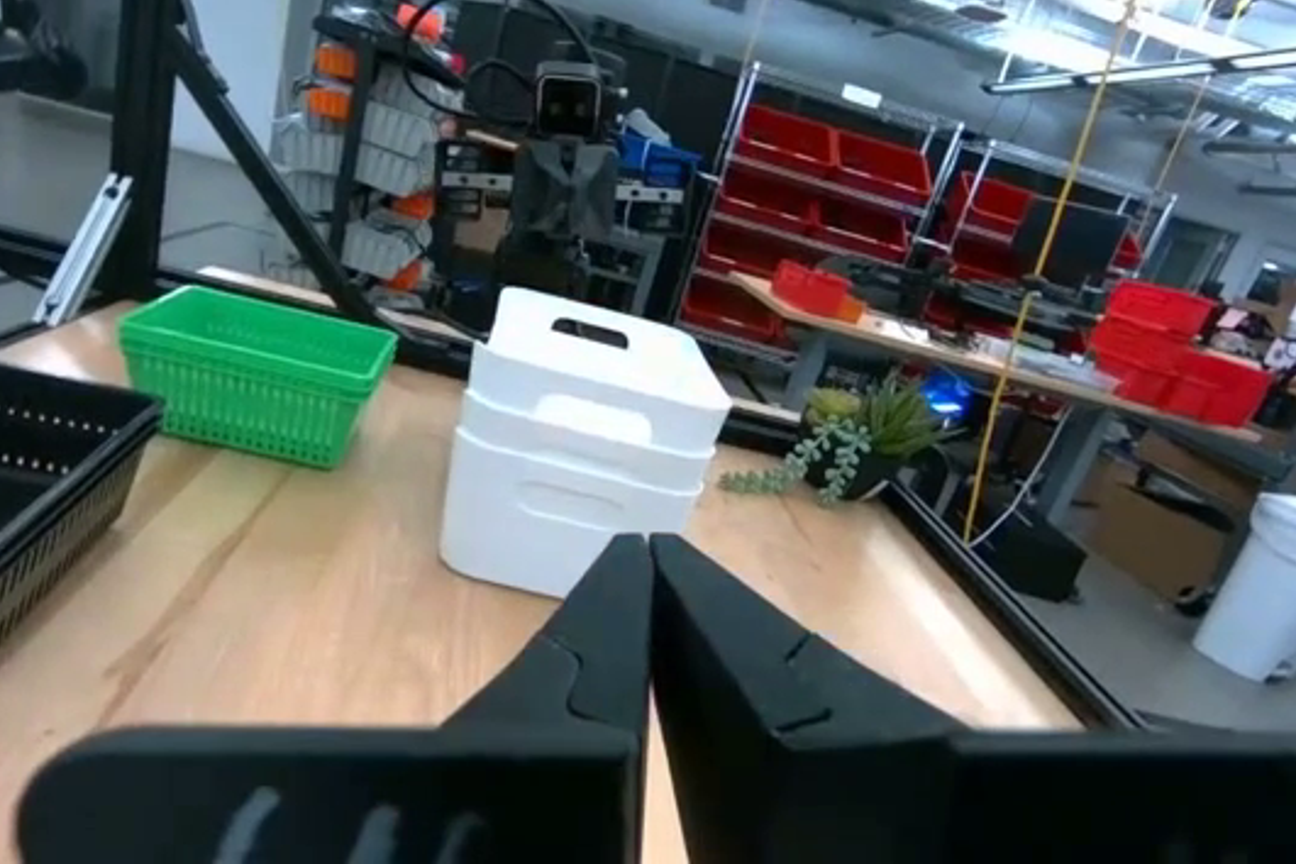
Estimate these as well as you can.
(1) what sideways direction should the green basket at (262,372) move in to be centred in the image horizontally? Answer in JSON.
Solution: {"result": "right"}
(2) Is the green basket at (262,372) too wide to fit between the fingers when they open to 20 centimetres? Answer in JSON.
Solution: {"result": false}
